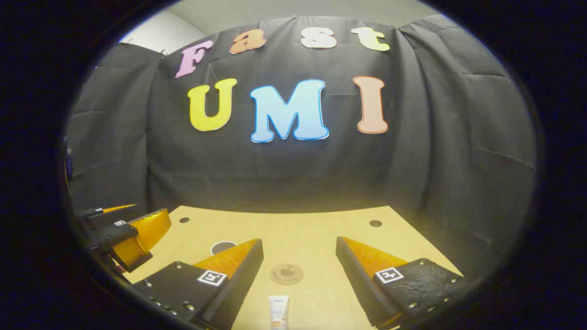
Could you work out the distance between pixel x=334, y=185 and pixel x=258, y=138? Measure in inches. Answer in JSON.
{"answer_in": 16.0}
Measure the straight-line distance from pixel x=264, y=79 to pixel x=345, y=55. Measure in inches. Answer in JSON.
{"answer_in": 16.4}
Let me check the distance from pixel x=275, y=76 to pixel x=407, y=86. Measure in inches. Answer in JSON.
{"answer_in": 25.8}
